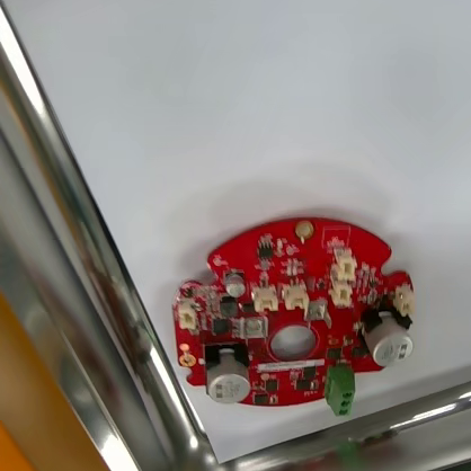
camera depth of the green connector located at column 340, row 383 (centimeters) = 18.0
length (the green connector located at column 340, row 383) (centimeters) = 2.1
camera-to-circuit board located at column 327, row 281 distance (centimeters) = 16.0
